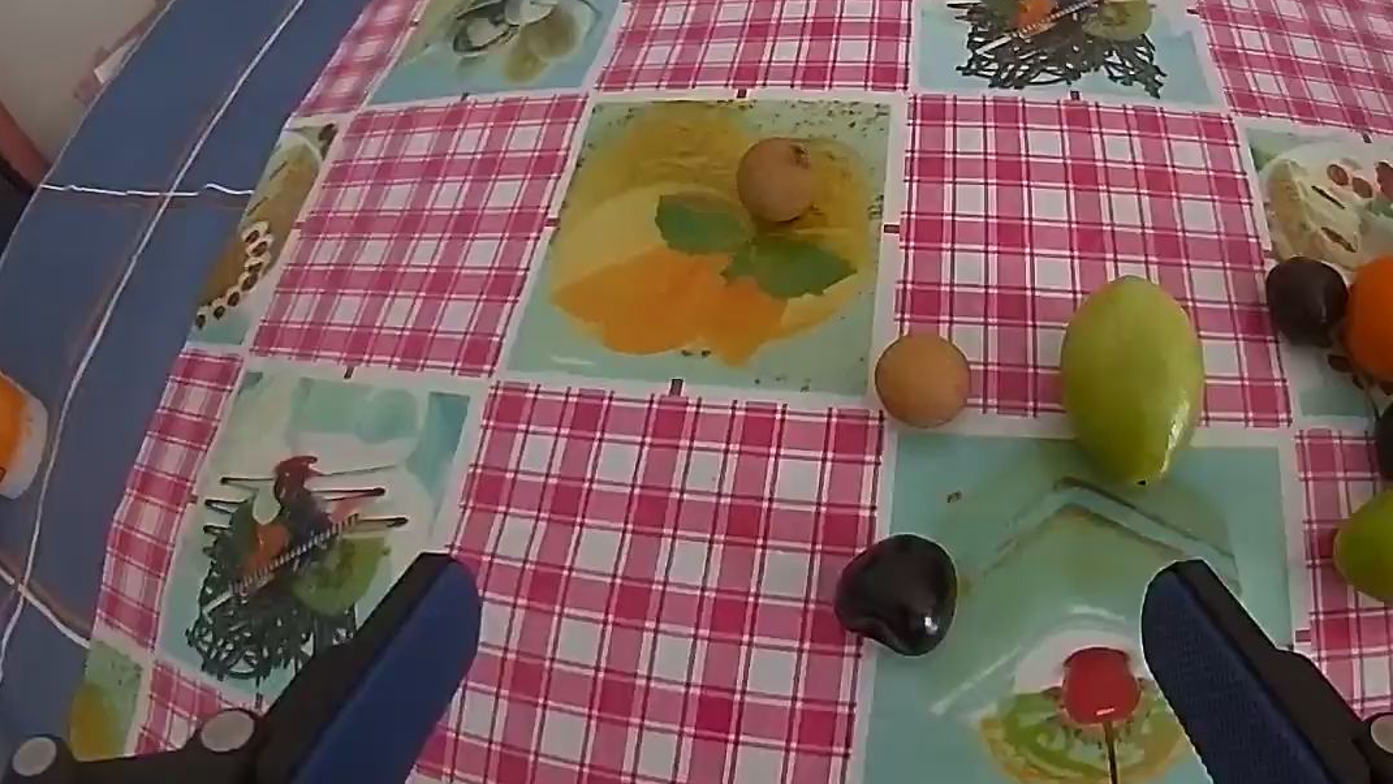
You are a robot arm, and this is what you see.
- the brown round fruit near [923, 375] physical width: 0.9 in
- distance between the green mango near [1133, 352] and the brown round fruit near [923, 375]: 2.1 in
